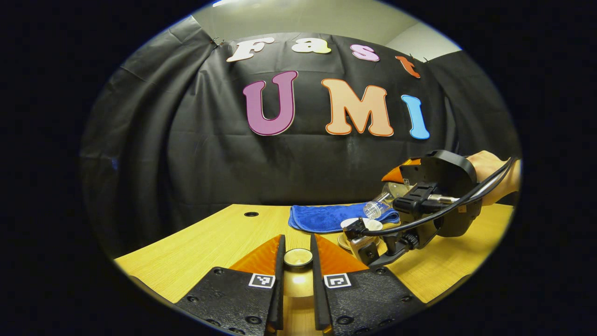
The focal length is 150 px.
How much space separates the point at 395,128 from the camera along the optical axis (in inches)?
22.08

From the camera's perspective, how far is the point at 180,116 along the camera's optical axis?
1.529ft

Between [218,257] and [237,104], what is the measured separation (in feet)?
2.206

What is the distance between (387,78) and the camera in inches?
21.59

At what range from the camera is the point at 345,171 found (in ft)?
1.959

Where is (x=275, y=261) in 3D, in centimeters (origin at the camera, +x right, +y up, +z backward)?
(-1.7, -7.9, -9.4)

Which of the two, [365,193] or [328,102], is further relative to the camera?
[365,193]

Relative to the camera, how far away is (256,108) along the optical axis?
0.571 meters

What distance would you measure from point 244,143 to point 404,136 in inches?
29.33

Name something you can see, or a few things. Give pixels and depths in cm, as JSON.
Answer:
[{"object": "cup", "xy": [374, 225], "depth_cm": 25.1}, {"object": "folded blue cloth", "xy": [326, 217], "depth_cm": 39.0}, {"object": "wooden table", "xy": [210, 237], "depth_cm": 27.8}, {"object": "teacup lid", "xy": [298, 258], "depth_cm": 10.5}]

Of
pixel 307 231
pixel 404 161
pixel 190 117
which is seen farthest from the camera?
pixel 404 161

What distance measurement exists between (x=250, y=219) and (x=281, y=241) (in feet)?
1.145

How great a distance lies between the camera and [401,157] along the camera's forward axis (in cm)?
57.2

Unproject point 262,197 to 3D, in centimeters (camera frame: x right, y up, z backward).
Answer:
(-15.6, -13.2, -63.8)

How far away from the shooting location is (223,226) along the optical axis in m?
0.358

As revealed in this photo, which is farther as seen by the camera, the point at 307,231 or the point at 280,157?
the point at 280,157

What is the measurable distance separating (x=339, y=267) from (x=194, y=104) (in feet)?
2.558

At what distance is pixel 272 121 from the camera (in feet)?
1.827
